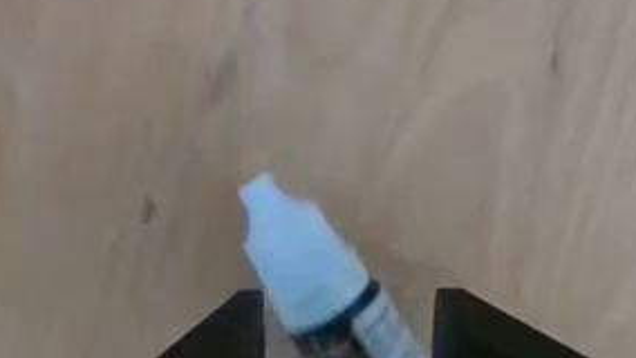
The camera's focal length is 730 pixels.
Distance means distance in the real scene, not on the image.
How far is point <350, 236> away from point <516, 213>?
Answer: distance from point <350, 236> to point <516, 213> is roughly 3.3 centimetres
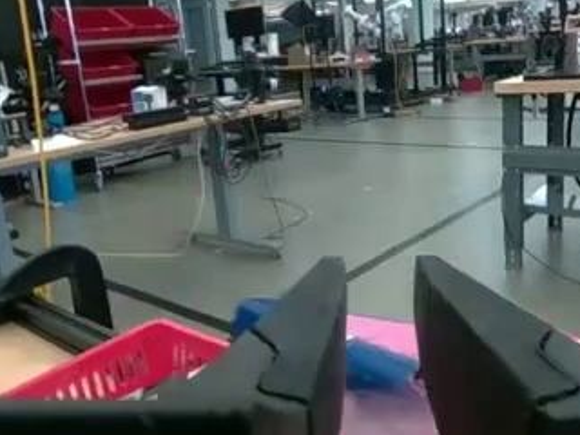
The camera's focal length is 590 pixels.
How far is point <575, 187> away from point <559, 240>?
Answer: distance from point <575, 187> to point <559, 240> is roughly 26.8 centimetres
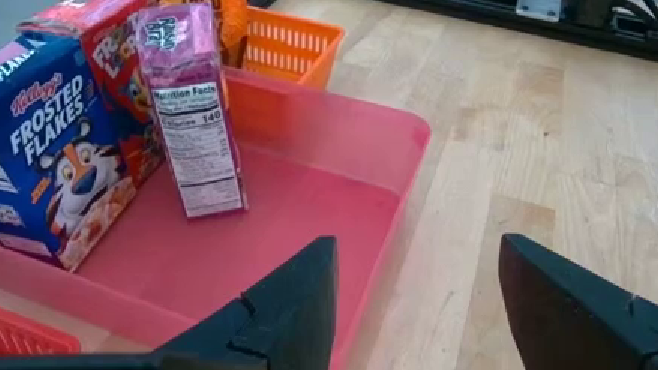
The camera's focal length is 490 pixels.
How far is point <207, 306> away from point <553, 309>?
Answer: distance from point <207, 306> to point <553, 309> is roughly 24.7 centimetres
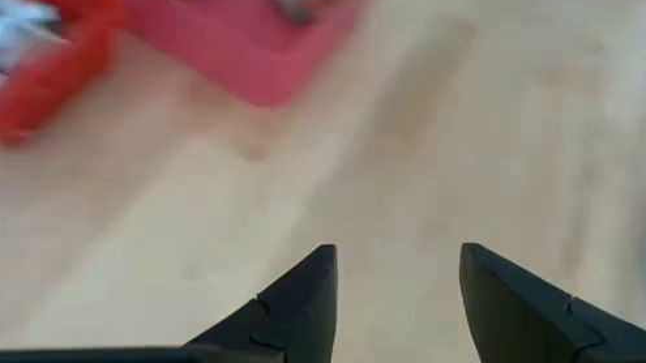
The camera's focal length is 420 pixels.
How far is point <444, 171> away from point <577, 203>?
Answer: distance from point <444, 171> to point <577, 203> is roughly 11.9 centimetres
